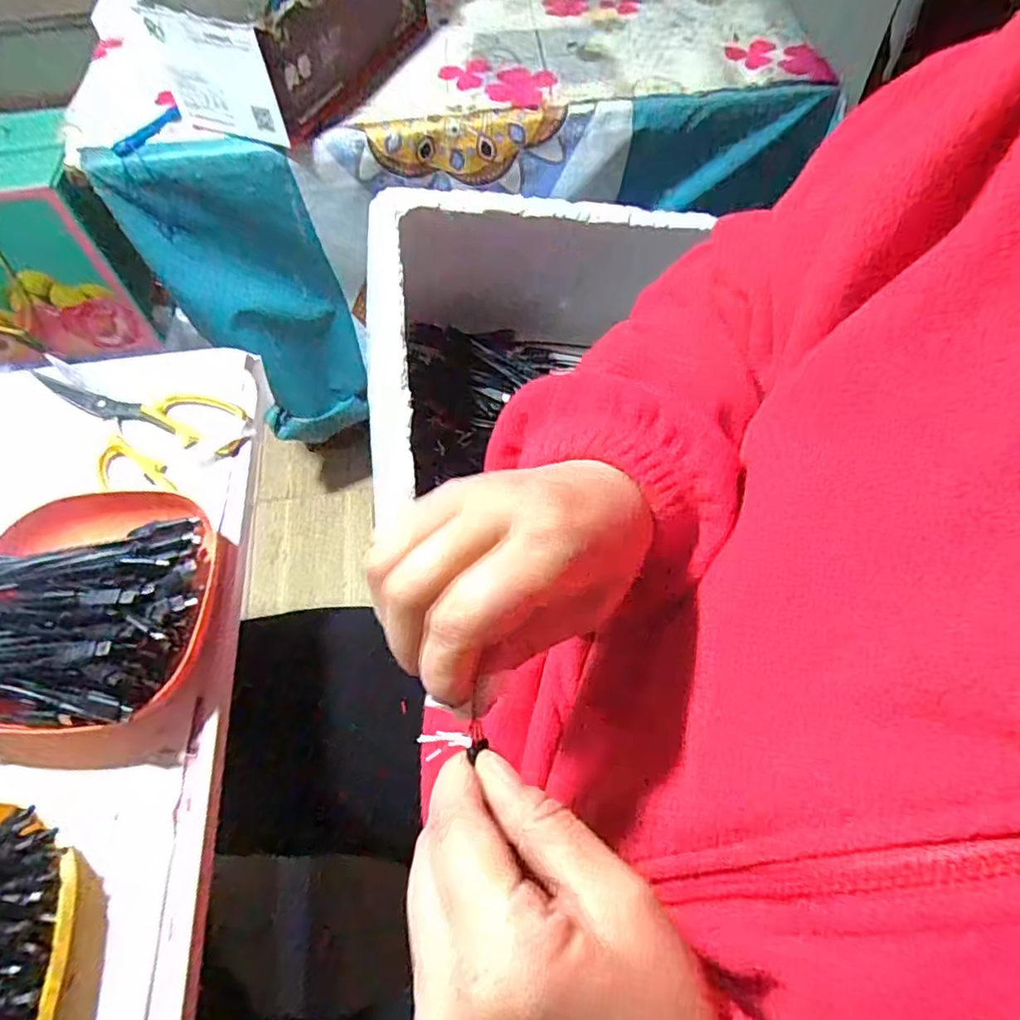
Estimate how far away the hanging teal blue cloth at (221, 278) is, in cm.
73.2
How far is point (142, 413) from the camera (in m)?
0.430
